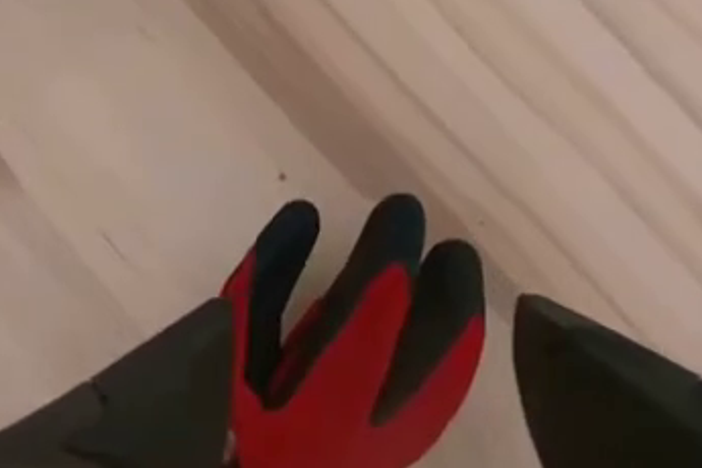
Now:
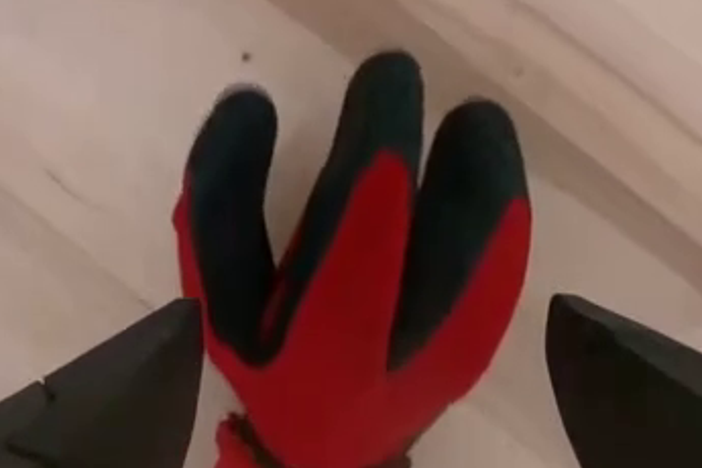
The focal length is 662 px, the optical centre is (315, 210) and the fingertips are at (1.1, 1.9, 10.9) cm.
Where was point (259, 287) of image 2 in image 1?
[274, 354]
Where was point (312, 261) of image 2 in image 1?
[328, 334]
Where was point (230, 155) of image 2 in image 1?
[279, 249]
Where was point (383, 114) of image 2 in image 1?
[394, 239]
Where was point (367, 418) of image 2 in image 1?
[346, 461]
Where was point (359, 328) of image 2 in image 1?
[353, 389]
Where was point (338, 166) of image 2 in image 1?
[354, 270]
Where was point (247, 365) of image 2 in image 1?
[263, 407]
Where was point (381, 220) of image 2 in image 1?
[385, 308]
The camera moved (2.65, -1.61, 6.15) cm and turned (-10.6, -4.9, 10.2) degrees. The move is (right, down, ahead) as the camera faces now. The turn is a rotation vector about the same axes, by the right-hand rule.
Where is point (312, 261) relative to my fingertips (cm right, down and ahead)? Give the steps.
In image 1: (328, 334)
Lens distortion: small
With the camera's turn undone = (328, 334) rotated by (10.6, 4.9, -10.2) degrees = (395, 202)
Parallax in x = 395 - 312 = 83 px
Pixels from centre = 395 - 315 = 80 px
Depth = (focal length × move right - pixels from centre × move ahead) / parallax = (662 × 2.65 - 80 × 6.15) / 83 = (1754.3 - 492) / 83 = 1262.3 / 83 = 15.2 cm
Right of the camera = (x - centre x) × depth / focal length = (312 - 315) × 15.2 / 662 = -0.1 cm
Down from the camera = (y - centre y) × depth / focal length = (261 - 210) × 15.2 / 662 = 1.2 cm
From the fingertips = (right, down, depth) - fingertips = (-0.1, 1.2, 15.2) - (1.1, 1.9, 10.9) = (-1.2, -0.7, 4.3) cm
Between the fingers? no
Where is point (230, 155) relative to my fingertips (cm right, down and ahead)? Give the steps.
In image 1: (279, 249)
Lens distortion: small
With the camera's turn undone = (279, 249) rotated by (10.6, 4.9, -10.2) degrees = (332, 127)
Parallax in x = 332 - 230 = 102 px
Pixels from centre = 332 - 315 = 17 px
Depth = (focal length × move right - pixels from centre × move ahead) / parallax = (662 × 2.65 - 17 × 6.15) / 102 = (1754.3 - 104.55) / 102 = 1649.75 / 102 = 16.2 cm
Right of the camera = (x - centre x) × depth / focal length = (230 - 315) × 16.2 / 662 = -2.1 cm
Down from the camera = (y - centre y) × depth / focal length = (155 - 210) × 16.2 / 662 = -1.3 cm
From the fingertips = (right, down, depth) - fingertips = (-2.1, -1.3, 16.2) - (1.1, 1.9, 10.9) = (-3.2, -3.2, 5.3) cm
Between the fingers? no
